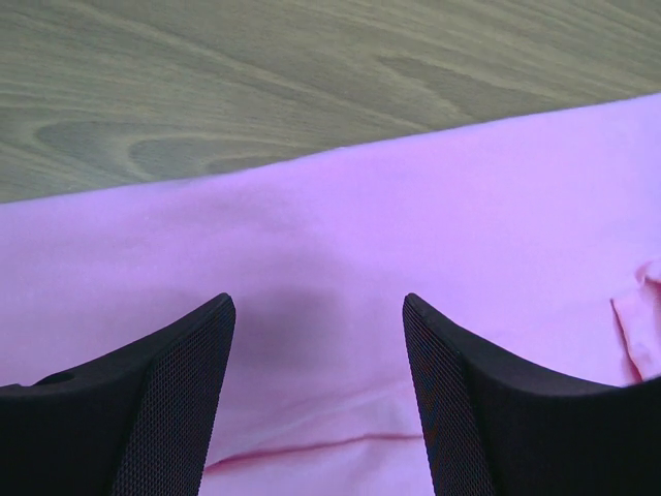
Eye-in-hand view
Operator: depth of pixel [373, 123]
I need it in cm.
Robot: approx. 20.4 centimeters
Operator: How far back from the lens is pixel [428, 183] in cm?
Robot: approx. 20.9 centimeters
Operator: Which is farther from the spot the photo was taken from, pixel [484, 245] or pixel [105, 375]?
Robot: pixel [484, 245]
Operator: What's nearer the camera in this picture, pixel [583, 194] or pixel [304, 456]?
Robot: pixel [304, 456]
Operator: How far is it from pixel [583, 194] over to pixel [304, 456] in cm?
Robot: approx. 21.1 centimeters
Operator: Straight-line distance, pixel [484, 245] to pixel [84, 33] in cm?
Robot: approx. 21.2 centimeters
